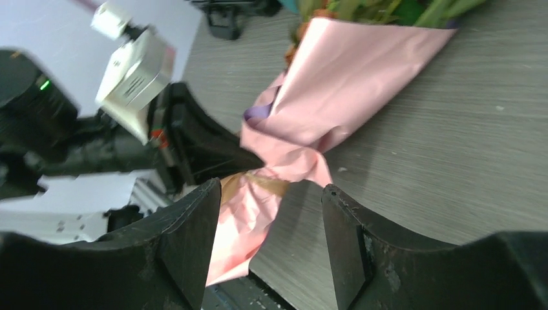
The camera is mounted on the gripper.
Let me know the depth of the point at 194,247. (in centimeters) A rough figure will do. Write numbers in words. Ten centimetres
Estimate the camera's range to the point at 24,132. (in centimeters) A rough figure will do. Write numbers in words. Nineteen centimetres
The point at 52,164 vs the point at 470,67: is the first one farther from the camera? No
Depth reading at the point at 516,29, in centimeters? A rough figure will do. Write numbers in words. Twenty-six centimetres
Report the depth value at the point at 347,110. (in centimeters) A rough figure will do. Write numbers in words. Twenty-seven centimetres
